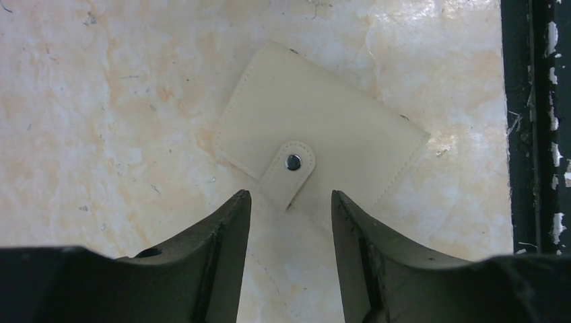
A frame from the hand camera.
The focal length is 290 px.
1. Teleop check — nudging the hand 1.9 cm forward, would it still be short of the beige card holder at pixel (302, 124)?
Yes
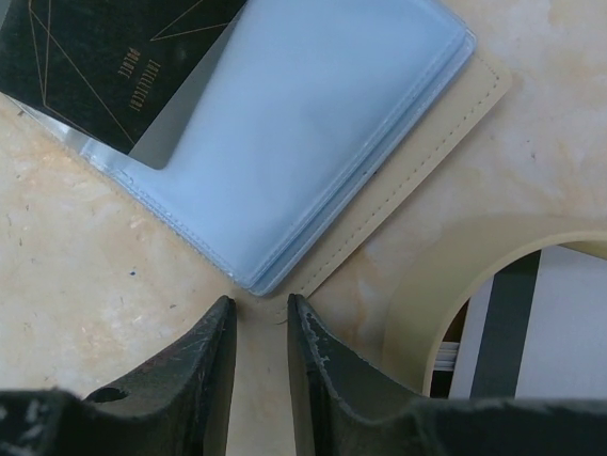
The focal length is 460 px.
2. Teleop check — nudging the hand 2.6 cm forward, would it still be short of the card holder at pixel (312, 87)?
Yes
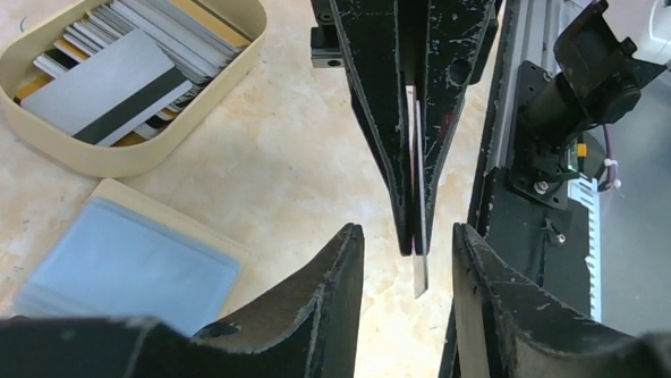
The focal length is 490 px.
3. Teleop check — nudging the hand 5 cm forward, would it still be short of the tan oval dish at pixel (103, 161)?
Yes
